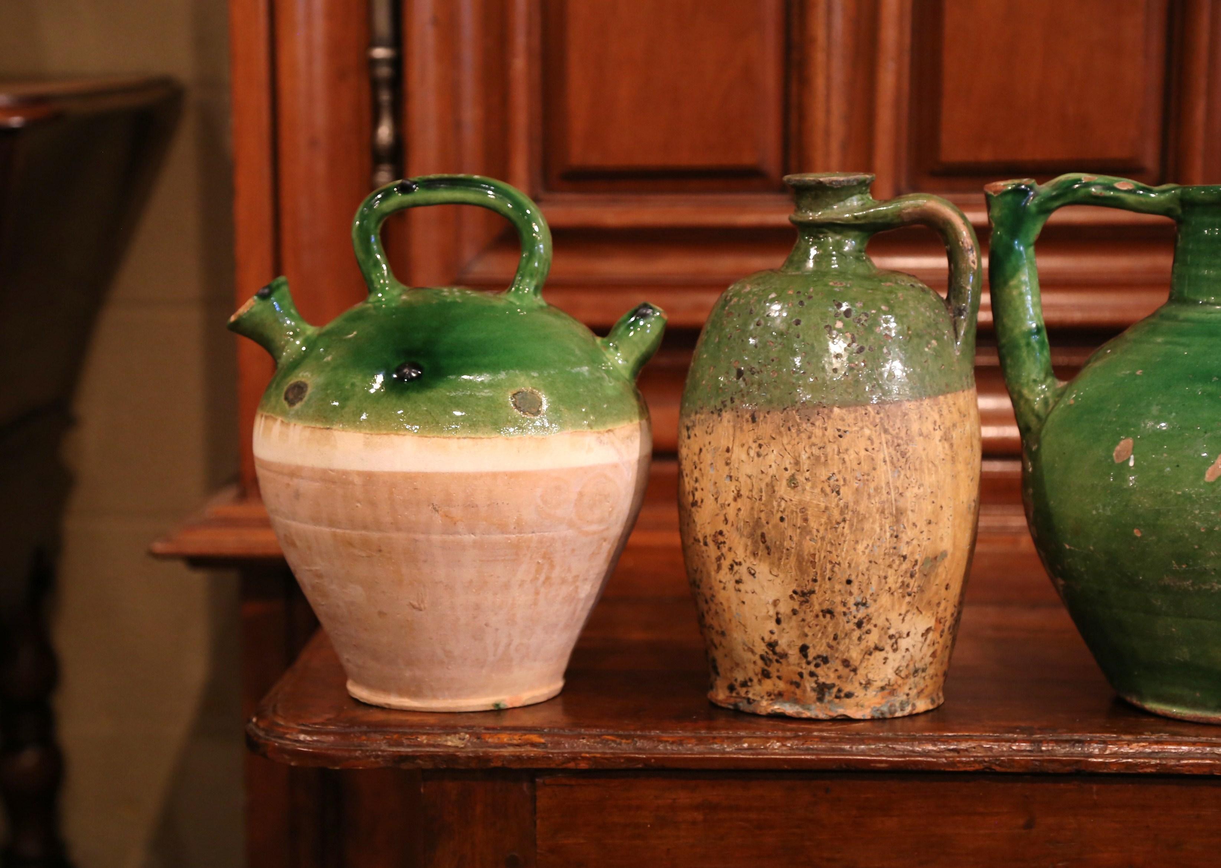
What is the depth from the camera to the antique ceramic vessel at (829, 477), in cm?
175.3
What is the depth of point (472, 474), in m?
1.757
